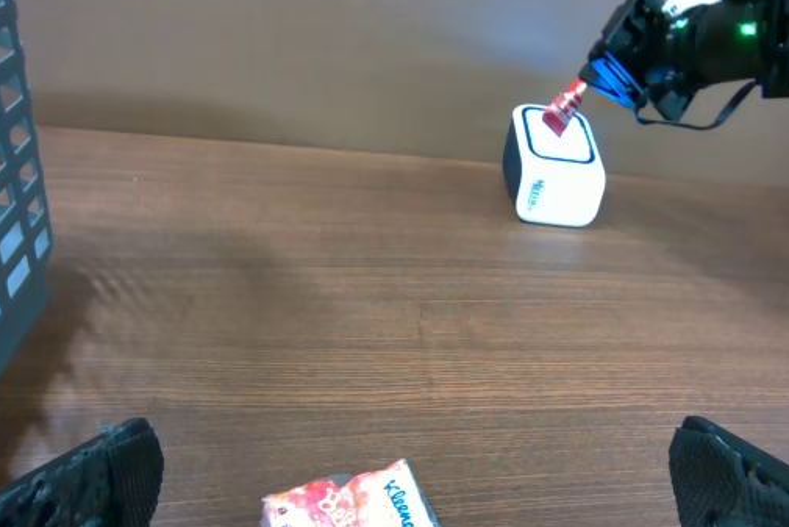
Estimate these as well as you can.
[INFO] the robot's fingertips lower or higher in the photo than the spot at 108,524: higher
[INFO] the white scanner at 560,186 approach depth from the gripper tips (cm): 42
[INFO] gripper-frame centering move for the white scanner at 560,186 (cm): right: 14 / down: 8
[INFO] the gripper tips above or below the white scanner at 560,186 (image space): below
